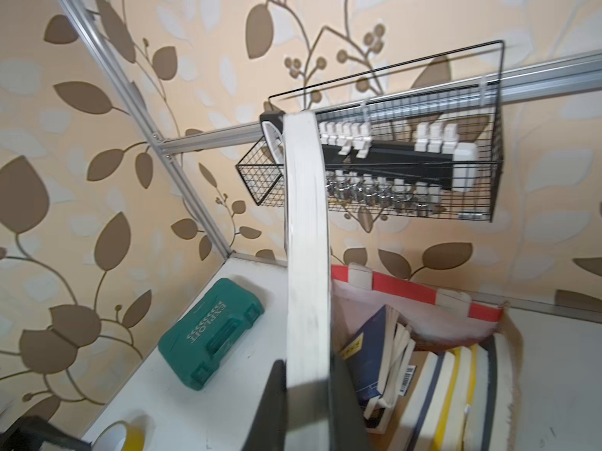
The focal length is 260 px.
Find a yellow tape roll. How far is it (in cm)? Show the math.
Location: (119, 442)
Edge pixels: (93, 442), (143, 442)
Apparent size = 143 - 93 = 50 px
Actual size ~ 11.4 cm
Distance from the camera = focal length * actual size / apparent size = 260 * 11.4 / 50 = 59.3 cm
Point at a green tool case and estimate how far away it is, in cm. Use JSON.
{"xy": [194, 345], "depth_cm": 67.3}
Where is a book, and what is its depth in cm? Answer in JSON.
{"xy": [424, 432], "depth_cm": 29.6}
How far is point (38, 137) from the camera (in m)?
0.603
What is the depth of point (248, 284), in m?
0.863
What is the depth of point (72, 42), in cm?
64.4
